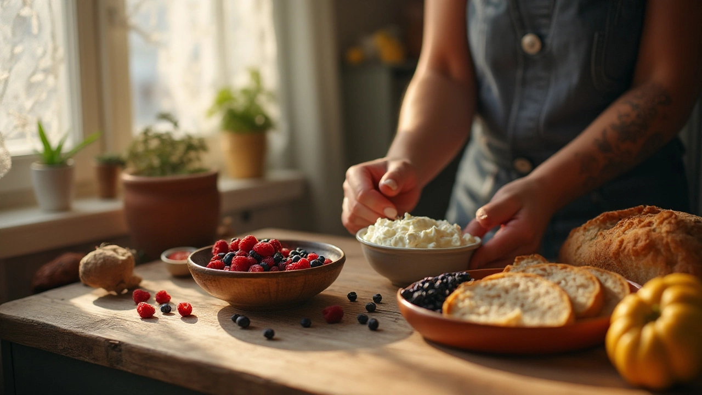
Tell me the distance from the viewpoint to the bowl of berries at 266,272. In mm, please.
roughly 1080 mm
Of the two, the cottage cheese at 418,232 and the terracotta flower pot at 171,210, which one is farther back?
the terracotta flower pot
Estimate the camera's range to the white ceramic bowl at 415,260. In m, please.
roughly 1.163 m
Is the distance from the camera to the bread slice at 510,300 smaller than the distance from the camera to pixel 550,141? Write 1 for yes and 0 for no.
1
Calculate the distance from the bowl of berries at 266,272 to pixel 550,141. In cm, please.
roughly 60.8 cm
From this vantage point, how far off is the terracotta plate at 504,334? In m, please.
roughly 0.949 m
